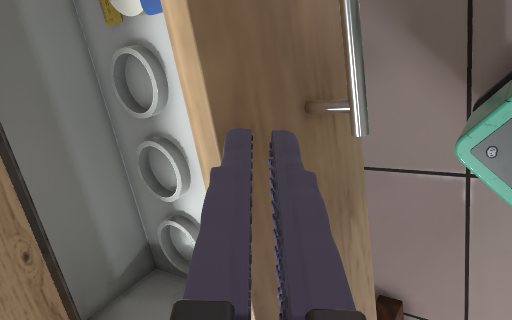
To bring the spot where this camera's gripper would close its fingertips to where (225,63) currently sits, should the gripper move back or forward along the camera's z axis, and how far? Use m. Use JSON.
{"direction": "forward", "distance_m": 0.026}

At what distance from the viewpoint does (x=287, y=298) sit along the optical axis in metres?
0.08

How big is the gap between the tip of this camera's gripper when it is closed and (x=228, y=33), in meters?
0.07

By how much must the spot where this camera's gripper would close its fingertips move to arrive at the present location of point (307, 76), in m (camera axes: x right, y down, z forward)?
(0.035, -0.054, 0.097)

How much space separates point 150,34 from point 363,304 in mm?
387

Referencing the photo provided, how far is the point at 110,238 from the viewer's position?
1.849 ft

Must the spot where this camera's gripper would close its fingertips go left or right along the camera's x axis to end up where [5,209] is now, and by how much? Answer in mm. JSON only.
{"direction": "left", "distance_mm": 263}

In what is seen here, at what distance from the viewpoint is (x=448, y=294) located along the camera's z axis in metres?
0.68

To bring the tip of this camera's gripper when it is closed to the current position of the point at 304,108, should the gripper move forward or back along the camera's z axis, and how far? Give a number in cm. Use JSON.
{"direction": "forward", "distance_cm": 9.5}

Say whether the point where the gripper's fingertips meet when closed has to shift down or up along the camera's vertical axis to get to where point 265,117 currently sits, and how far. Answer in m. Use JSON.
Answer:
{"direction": "up", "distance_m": 0.020}

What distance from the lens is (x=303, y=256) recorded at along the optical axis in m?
0.09

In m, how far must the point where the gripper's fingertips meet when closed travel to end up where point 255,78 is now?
0.06

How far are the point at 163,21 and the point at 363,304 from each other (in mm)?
379

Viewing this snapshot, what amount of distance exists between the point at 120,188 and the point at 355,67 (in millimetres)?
449

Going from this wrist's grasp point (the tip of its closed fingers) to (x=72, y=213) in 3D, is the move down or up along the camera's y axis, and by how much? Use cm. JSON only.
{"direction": "down", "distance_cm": 8.1}

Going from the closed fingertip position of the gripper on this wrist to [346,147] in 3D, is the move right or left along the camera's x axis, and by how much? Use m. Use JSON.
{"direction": "right", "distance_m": 0.078}

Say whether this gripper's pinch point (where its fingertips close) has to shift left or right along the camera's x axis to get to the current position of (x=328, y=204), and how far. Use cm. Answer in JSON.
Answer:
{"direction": "right", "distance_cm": 5.8}

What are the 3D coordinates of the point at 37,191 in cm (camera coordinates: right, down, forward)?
(-28.2, 4.1, 47.6)

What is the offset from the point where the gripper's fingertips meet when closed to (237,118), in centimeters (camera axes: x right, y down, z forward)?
(-1.2, -1.7, 3.7)

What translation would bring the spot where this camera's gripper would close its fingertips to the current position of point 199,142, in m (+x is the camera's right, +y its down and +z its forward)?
(-0.033, -0.003, 0.032)
